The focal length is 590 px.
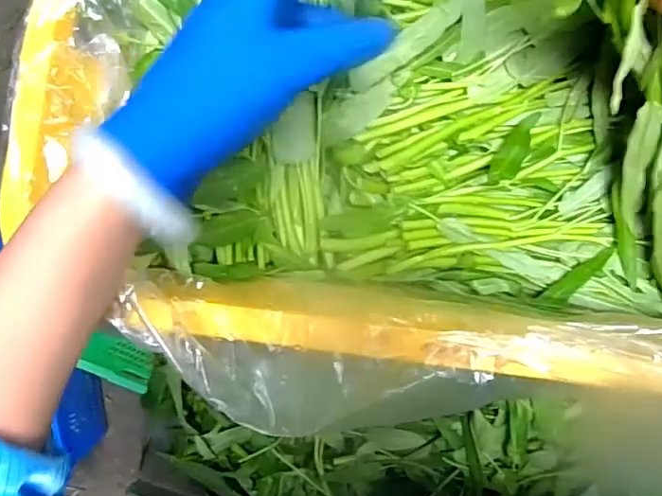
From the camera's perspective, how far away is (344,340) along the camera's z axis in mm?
297

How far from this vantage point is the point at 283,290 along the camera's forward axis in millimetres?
331

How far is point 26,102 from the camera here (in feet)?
1.02

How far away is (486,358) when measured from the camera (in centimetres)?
29.3

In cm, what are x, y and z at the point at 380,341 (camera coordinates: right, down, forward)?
(2.5, 4.8, 29.8)

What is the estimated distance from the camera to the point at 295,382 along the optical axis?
0.29 meters

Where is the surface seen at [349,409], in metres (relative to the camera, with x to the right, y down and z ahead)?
(0.009, 0.079, 0.279)

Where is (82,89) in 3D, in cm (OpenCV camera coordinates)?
(-14.5, -9.5, 31.0)

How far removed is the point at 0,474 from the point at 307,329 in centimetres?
17.1

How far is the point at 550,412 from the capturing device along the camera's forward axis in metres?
0.47

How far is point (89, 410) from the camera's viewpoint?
1.41m

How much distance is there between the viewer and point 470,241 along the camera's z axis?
0.40 meters

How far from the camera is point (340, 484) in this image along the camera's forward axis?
54.1 centimetres

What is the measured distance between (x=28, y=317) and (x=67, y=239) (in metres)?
0.04
